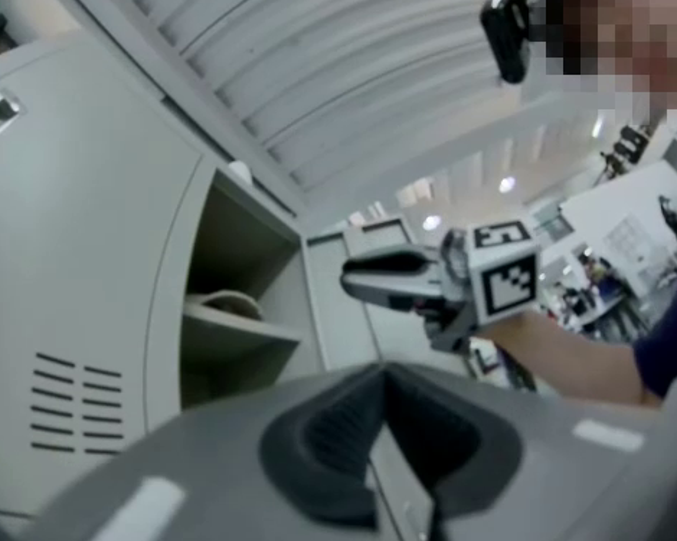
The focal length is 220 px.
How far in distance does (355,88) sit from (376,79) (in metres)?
0.145

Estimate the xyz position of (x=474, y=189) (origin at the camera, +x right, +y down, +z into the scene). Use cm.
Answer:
(364.4, -222.7, 489.3)

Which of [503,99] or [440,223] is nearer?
[503,99]

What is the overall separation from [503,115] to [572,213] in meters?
6.118

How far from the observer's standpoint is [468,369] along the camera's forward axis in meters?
0.330

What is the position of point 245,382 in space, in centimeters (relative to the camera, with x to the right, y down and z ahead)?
(-22.2, 25.9, 47.6)

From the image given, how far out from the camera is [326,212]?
5.146 feet

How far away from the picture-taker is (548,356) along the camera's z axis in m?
0.168

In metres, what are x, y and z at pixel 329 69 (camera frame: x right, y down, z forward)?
(-0.103, -1.125, 0.955)

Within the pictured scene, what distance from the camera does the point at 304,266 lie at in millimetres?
483

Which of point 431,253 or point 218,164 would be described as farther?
point 218,164

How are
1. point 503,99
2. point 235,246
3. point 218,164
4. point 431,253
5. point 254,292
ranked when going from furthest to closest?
point 503,99 > point 254,292 > point 235,246 > point 218,164 > point 431,253

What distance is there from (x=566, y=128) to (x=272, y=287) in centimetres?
737.7

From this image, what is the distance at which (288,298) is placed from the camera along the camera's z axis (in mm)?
497

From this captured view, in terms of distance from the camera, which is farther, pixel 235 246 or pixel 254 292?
pixel 254 292

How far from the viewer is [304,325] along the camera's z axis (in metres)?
0.449

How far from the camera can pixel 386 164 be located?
4.515ft

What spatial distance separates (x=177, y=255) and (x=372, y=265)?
21.7cm

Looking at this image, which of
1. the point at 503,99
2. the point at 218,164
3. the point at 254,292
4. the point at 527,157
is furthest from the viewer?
the point at 527,157

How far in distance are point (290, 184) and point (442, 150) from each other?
43.62 inches

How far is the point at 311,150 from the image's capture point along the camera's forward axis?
138.4 cm

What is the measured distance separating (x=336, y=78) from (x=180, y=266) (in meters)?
1.359

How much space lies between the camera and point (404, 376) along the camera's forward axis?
92 millimetres
